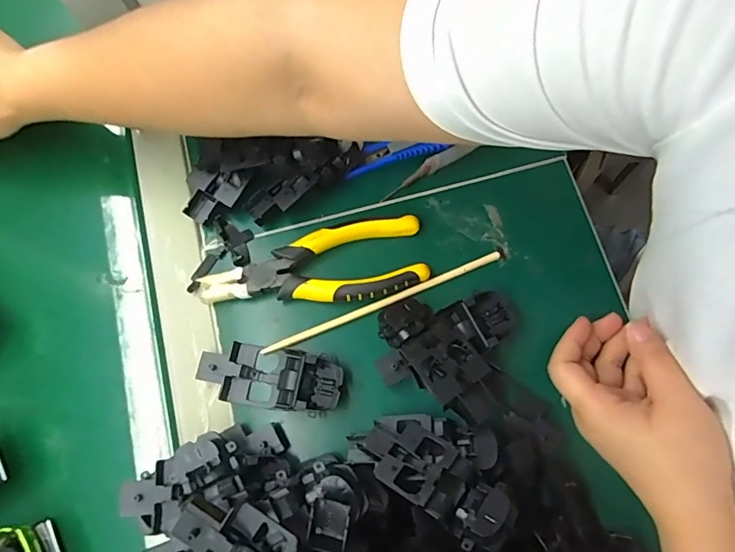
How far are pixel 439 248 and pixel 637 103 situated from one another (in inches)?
7.81

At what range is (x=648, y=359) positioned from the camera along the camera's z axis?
263 mm

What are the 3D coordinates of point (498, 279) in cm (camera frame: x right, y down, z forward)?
(10.0, 0.3, 34.8)

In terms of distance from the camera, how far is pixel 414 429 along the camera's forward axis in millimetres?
296

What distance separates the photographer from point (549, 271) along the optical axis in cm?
34.8

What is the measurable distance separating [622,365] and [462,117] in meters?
0.209

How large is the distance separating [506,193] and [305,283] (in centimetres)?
17.4

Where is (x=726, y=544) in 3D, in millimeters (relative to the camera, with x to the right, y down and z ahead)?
(191, 143, 232)

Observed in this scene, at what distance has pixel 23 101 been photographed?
1.072ft

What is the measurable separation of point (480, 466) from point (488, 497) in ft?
0.082

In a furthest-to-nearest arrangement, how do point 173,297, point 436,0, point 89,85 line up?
point 173,297
point 89,85
point 436,0

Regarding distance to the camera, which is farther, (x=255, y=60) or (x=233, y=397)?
(x=233, y=397)

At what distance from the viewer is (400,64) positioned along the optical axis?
226 mm

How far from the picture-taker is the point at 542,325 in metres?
0.336

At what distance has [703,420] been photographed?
9.59 inches

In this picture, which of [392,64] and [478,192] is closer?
[392,64]

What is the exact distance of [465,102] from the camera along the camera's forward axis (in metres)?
0.219

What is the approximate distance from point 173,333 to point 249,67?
0.655 ft

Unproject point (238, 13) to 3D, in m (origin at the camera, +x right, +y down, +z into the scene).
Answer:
(-0.066, -0.135, 0.249)

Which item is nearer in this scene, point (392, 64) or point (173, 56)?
point (392, 64)

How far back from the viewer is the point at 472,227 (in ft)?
1.188

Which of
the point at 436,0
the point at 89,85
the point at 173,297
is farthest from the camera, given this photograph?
the point at 173,297

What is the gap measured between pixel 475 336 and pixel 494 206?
109 mm
